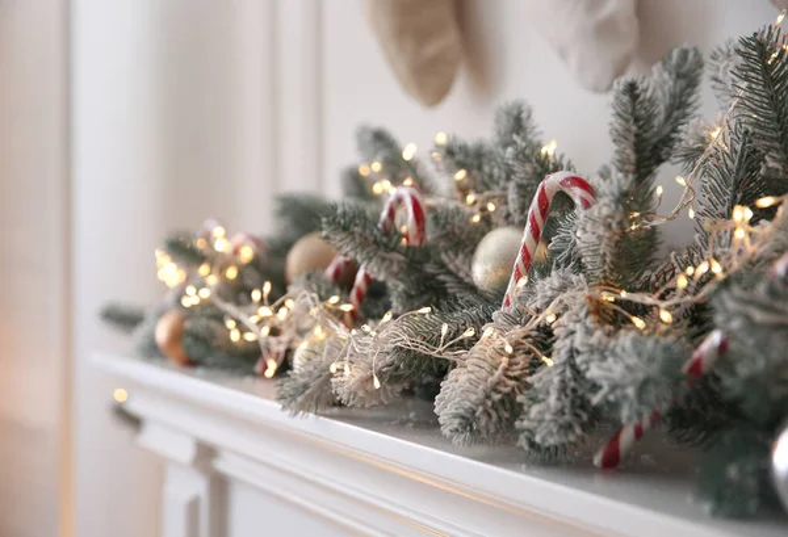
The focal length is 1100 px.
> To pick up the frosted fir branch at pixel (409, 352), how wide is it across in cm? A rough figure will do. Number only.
5
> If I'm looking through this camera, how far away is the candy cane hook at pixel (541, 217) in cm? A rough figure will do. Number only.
87
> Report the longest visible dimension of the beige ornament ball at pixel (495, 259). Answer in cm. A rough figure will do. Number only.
6
